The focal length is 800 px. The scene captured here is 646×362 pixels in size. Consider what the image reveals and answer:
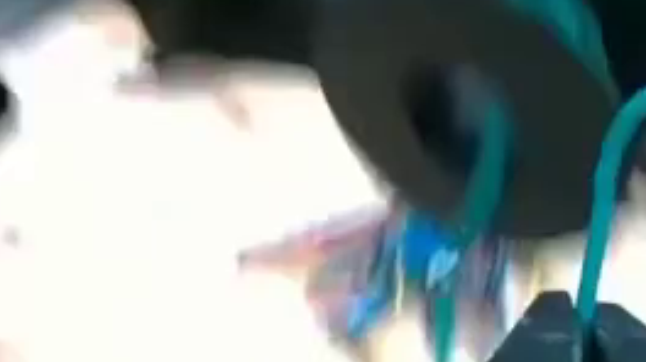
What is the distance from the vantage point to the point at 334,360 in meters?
0.351

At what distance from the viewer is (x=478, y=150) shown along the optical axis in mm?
149

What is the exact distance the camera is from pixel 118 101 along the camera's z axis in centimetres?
50.9

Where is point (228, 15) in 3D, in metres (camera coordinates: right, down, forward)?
(-0.019, -0.036, 0.184)

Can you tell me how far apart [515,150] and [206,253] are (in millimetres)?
277

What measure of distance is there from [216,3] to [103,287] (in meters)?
0.233

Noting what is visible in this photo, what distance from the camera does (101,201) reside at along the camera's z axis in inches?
17.00

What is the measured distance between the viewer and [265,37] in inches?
7.35

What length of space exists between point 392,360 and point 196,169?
168mm

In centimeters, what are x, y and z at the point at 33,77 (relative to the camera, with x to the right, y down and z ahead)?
(-16.8, -6.2, 52.7)

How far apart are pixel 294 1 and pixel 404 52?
0.035 metres

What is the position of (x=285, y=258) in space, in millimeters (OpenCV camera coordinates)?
(-16, 38, 401)

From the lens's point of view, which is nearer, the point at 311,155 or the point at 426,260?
the point at 426,260

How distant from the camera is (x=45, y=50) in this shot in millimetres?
552

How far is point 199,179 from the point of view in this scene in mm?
451

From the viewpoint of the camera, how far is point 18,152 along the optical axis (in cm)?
46.3

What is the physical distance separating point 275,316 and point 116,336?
6.5cm

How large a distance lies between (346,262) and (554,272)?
0.352ft

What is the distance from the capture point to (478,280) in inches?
14.80
